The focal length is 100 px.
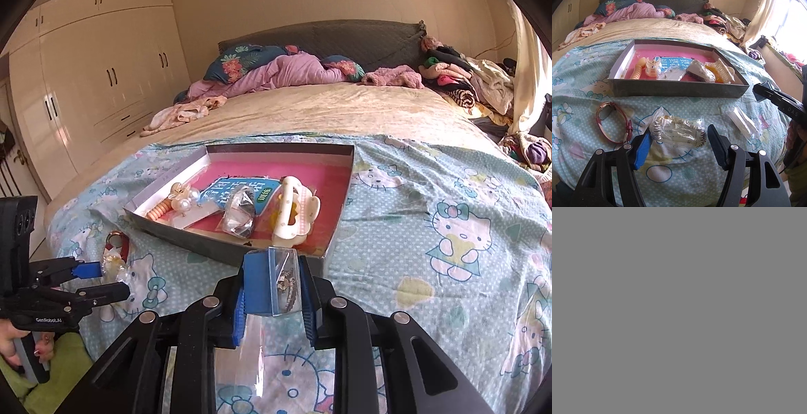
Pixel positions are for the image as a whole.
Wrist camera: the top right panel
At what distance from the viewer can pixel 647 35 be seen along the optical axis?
0.418m

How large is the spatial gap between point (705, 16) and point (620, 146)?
6.441 ft

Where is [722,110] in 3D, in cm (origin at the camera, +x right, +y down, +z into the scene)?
(9.0, 1.5, 20.3)

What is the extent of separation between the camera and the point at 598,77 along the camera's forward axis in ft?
0.611

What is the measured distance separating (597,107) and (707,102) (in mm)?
213

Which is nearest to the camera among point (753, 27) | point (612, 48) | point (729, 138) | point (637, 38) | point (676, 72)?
point (729, 138)

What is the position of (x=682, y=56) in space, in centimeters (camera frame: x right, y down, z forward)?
(0.8, -14.9, 30.5)

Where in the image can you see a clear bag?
(677,128)

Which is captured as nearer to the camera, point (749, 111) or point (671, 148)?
point (671, 148)

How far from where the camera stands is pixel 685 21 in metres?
1.075

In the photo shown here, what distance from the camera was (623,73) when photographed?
0.205m

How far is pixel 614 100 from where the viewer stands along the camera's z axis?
6.12 inches

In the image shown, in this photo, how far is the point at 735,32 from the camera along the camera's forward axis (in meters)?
1.221

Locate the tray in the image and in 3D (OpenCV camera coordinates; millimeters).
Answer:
[677,93], at (-4, -18, 187)

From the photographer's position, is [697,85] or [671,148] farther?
[697,85]

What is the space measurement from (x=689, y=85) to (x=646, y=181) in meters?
0.163

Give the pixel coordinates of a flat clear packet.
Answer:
(740, 121)

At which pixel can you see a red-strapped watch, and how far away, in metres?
(613, 123), 0.140 metres

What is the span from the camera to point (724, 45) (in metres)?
0.585

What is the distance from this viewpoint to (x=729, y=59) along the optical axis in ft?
1.260

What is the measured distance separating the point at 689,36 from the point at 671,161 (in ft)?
2.023
